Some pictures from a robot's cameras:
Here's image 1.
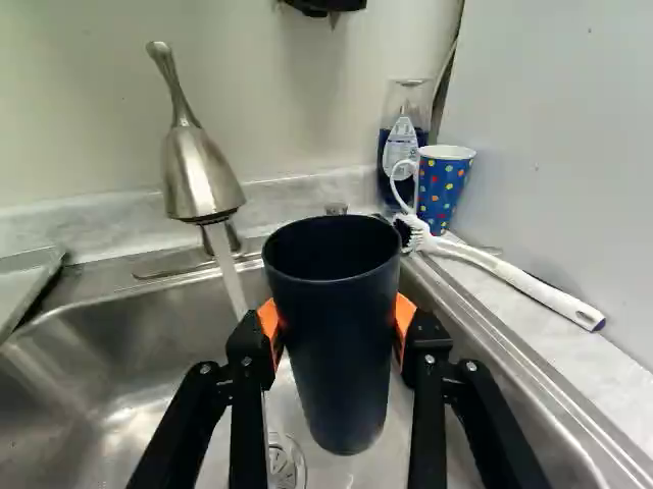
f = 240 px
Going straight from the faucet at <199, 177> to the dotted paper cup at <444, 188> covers 35.7 cm.
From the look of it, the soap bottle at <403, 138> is 43.0 cm from the camera.
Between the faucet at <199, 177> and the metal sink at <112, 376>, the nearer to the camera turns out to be the faucet.
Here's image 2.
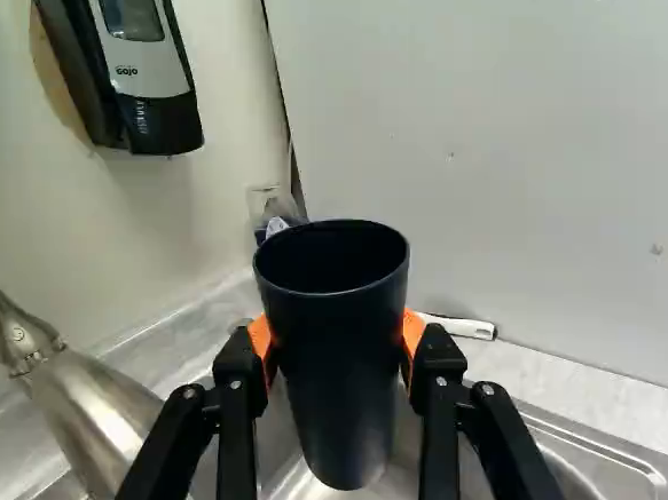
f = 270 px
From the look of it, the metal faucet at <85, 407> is 14.1 cm from the camera.
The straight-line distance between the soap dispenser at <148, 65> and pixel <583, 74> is 43.3 cm.
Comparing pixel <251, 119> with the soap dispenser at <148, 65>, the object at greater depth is pixel <251, 119>.
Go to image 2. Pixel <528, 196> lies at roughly 30.9 cm from the camera.
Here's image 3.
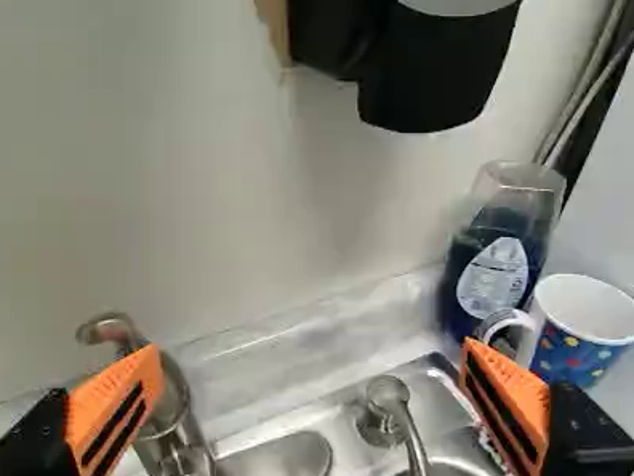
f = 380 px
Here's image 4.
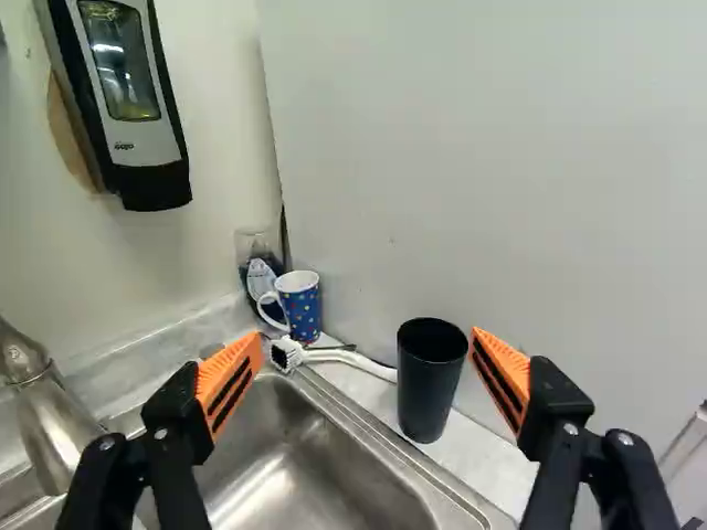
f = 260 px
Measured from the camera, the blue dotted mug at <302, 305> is 52.0 cm away.
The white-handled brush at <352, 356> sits 51.4 cm from the camera.
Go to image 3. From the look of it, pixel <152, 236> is 30.1 cm from the camera.
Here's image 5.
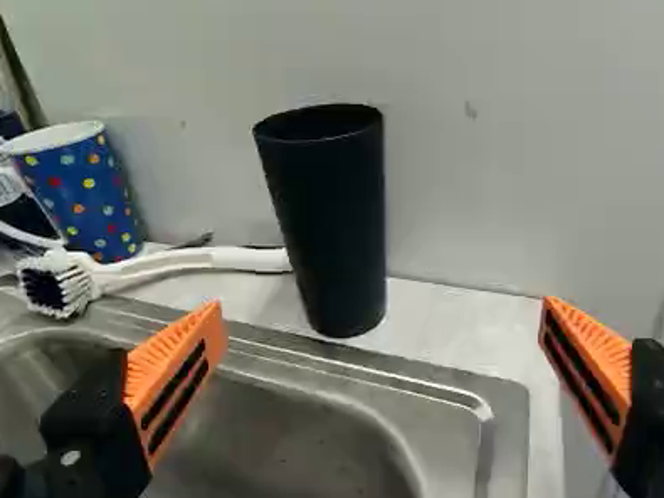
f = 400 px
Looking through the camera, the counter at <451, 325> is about 33.0 cm away.
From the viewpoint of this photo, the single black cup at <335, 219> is 27.4 cm away.
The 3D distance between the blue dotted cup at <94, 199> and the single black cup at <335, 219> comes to 29.2 cm.
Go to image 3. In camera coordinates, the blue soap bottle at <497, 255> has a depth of 37.8 cm.
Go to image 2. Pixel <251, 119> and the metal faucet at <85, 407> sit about 48.3 cm from each other.
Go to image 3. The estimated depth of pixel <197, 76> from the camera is 25.6 cm.
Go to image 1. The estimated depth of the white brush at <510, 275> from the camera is 33.6 cm.
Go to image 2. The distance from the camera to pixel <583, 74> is 24.8 cm.
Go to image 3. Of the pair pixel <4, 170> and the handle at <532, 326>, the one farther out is the handle at <532, 326>.
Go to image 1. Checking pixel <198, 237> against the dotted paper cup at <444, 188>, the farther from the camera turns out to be pixel <198, 237>.
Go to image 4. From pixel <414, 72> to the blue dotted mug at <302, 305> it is 40.8 cm.
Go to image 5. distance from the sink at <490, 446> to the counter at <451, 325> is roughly 10.1 cm
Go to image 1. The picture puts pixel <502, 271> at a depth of 34.4 cm.
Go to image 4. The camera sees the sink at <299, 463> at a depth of 52.7 cm.
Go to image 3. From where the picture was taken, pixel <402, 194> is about 38.8 cm away.
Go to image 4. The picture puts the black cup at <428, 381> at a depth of 32.0 cm.
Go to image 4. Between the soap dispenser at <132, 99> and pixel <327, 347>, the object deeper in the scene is pixel <327, 347>.
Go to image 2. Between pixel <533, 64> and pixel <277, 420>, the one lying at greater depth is pixel <277, 420>.
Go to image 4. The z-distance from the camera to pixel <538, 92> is 23.8 cm.
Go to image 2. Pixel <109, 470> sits 12.7 cm from the camera.
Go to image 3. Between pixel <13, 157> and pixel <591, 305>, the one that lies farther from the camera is pixel <591, 305>.
